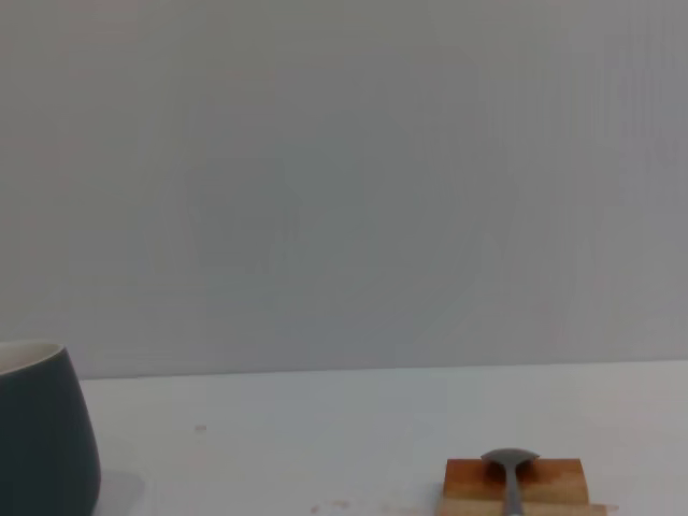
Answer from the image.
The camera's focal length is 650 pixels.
### closer one? the spot at pixel (439, 94) / the spot at pixel (382, 442)
The spot at pixel (382, 442) sits closer.

### Estimate the distance from the camera to the spot at pixel (423, 464). Use centimetres.
36.1 cm from the camera.

### Which one is deeper in the image, the spot at pixel (148, 220) or the spot at pixel (576, 398)?
The spot at pixel (148, 220), it's more distant.

### How far is the spot at pixel (603, 453) from where the picture was taken, in centimetres?
I'd estimate 36.4 cm.

